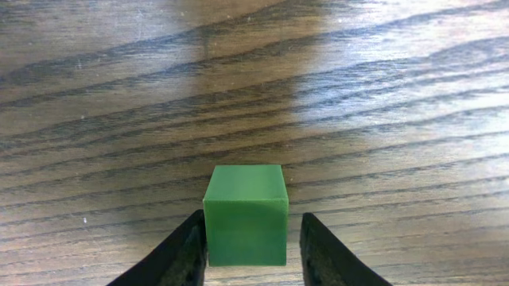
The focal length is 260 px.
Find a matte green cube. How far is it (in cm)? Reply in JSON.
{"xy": [246, 195], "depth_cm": 8.1}
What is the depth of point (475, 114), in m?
0.10
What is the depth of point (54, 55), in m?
0.09
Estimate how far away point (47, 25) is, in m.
0.09
